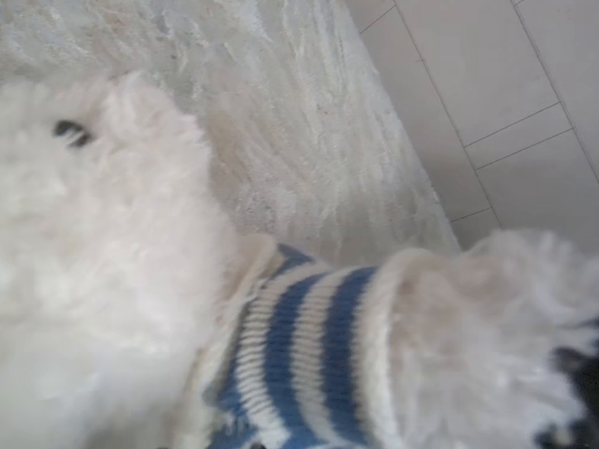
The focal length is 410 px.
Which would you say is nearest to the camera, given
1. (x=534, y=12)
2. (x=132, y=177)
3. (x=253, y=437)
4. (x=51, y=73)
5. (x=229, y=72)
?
(x=132, y=177)

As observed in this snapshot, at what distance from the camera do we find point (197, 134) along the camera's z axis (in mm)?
132

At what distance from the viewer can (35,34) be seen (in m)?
0.240

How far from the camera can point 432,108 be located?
72.1cm

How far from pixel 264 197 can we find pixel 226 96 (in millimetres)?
96

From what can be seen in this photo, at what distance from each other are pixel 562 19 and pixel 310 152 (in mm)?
405

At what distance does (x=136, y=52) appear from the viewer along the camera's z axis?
0.304m

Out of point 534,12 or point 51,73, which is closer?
point 51,73

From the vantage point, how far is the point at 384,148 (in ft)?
1.969

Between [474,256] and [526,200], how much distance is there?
65.1 cm

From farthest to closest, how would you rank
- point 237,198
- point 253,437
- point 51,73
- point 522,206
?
point 522,206 > point 237,198 > point 51,73 > point 253,437

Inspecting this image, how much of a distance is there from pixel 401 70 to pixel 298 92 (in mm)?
313

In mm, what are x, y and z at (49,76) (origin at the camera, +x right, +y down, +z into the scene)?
(-164, -92, 238)

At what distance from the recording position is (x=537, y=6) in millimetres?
631

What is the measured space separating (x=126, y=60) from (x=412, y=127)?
0.546 m

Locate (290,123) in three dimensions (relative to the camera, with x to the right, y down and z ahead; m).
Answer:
(-0.014, -0.100, 0.442)

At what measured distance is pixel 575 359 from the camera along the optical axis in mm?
108

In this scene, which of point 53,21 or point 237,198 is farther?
point 237,198

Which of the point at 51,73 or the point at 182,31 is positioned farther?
the point at 182,31

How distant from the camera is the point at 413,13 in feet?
2.283

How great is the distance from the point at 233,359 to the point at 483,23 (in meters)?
0.671

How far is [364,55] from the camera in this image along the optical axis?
2.166 feet

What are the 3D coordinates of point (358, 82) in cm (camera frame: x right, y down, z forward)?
(7.4, -18.4, 60.6)
